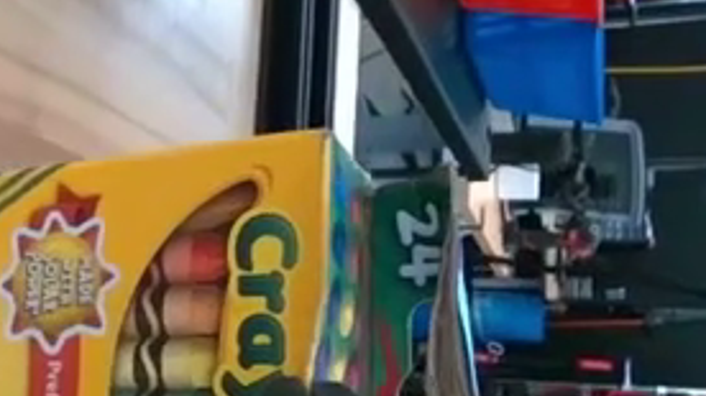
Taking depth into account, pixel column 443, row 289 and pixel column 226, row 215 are 3.5 centimetres apart.
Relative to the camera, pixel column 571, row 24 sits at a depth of 36.4 centimetres.
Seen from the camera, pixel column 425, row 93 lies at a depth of 34.7 centimetres.
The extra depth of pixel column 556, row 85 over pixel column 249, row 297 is 29.2 centimetres.
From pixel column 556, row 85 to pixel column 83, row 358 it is 32.9 centimetres.
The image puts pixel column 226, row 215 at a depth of 13.0 centimetres.
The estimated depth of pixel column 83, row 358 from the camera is 13.1 centimetres.
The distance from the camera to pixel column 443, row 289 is 12.9 centimetres.
